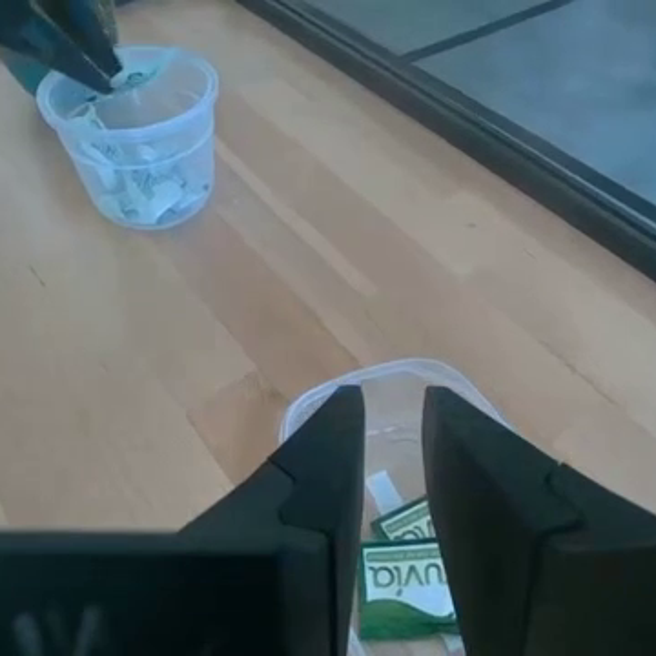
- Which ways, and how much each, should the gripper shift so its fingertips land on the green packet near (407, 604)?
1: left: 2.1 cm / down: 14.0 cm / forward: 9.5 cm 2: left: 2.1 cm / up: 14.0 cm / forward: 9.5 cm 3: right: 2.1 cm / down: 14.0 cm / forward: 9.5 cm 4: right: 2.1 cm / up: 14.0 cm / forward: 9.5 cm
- 3
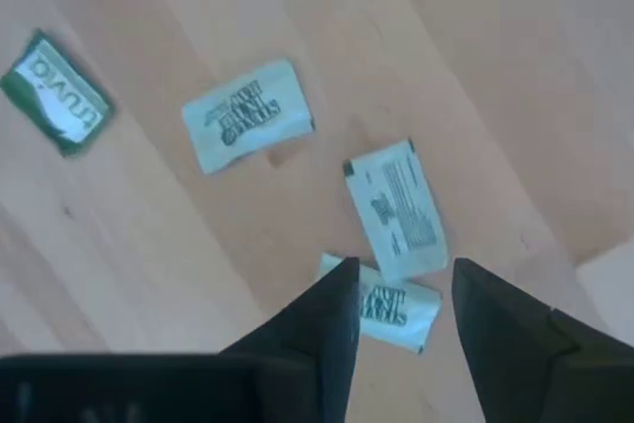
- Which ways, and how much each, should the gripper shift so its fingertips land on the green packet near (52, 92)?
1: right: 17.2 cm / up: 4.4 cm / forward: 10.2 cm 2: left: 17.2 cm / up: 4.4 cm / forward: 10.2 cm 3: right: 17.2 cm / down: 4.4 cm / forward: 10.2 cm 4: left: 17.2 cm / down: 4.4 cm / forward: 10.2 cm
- 2
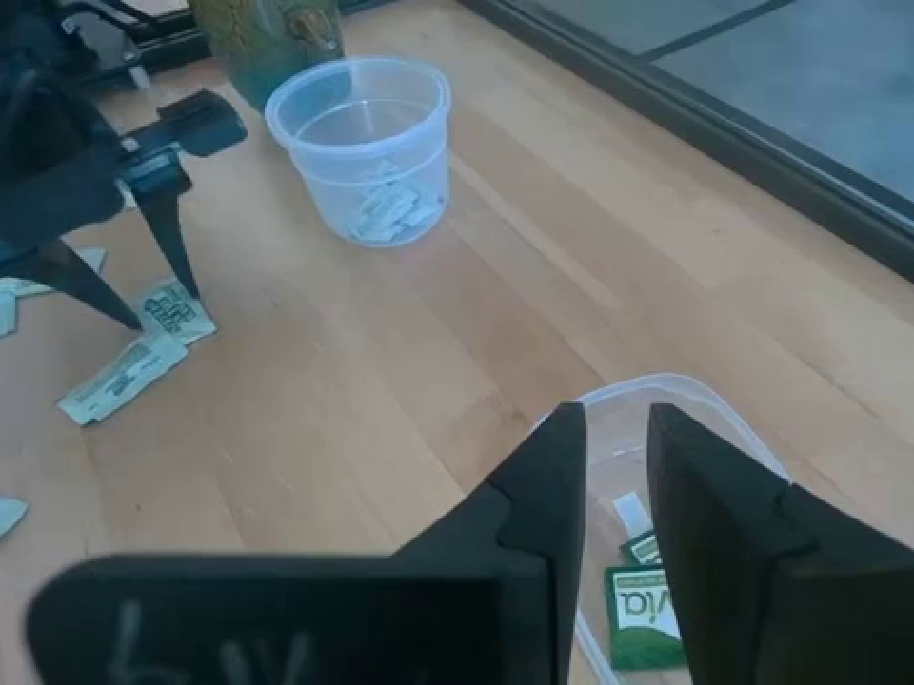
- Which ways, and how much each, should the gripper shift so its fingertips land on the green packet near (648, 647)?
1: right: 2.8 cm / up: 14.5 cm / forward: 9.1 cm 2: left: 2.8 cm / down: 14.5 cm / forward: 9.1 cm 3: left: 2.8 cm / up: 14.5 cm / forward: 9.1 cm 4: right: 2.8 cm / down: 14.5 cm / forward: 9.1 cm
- 4
